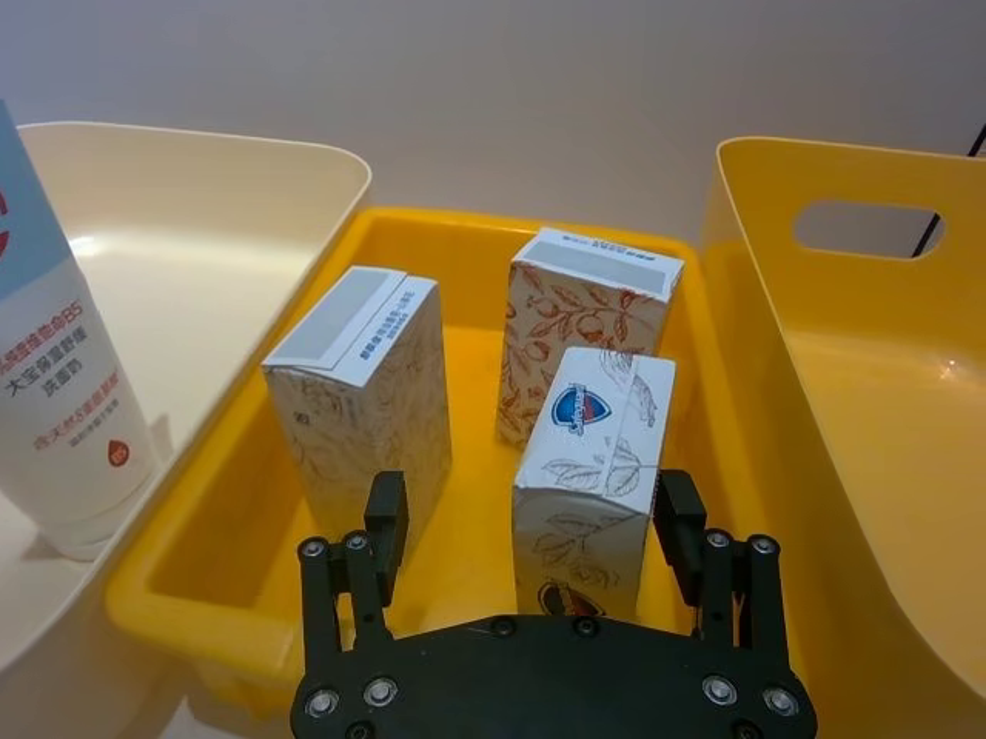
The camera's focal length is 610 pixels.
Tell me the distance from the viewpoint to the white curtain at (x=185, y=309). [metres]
Not in frame
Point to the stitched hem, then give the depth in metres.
Can't see any stitched hem
Find the true width of the blue-logo carton at (x=593, y=464). [metres]
0.034 metres
